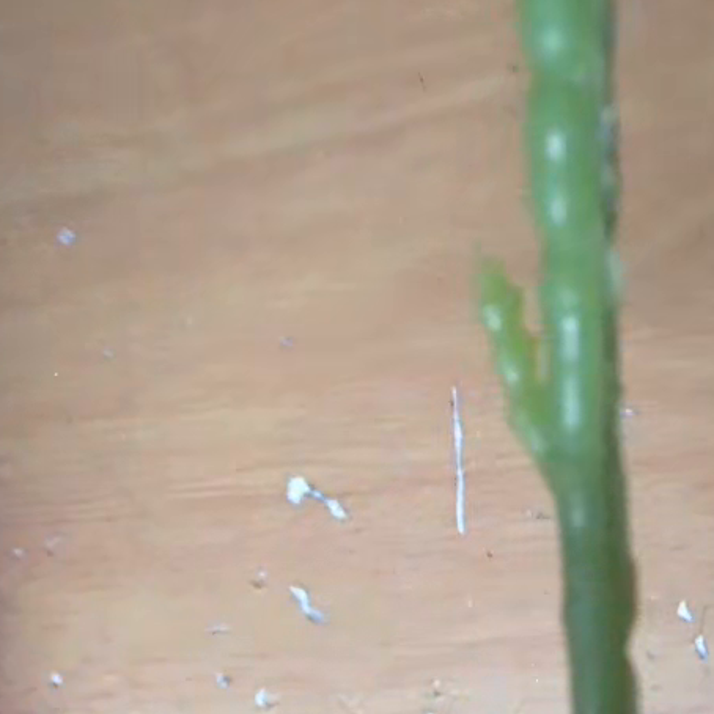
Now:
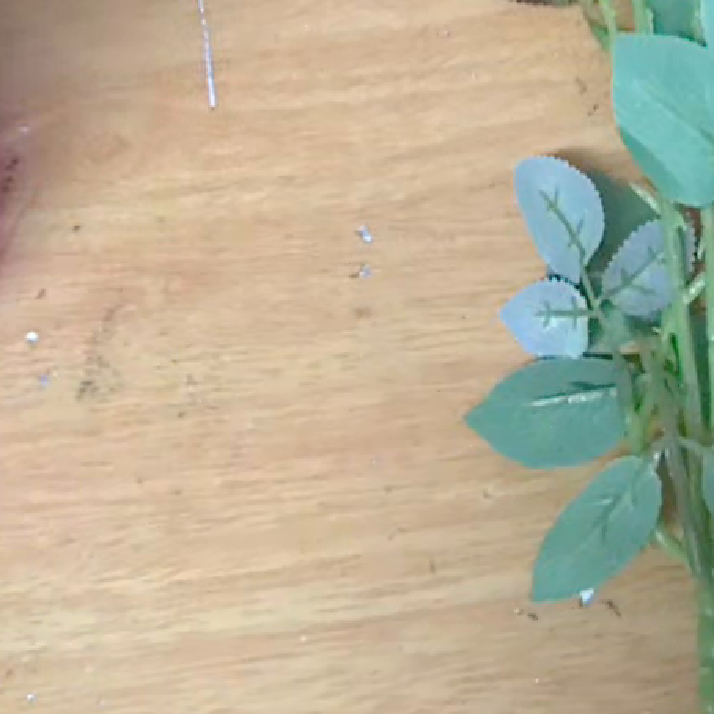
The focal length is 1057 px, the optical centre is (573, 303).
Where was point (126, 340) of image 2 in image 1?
out of view
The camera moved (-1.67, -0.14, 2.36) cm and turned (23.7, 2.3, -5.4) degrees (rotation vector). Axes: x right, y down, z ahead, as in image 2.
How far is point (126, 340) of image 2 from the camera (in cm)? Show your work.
Match in image 1: out of view, so can't triangulate
Depth by eye: about 27.4 cm
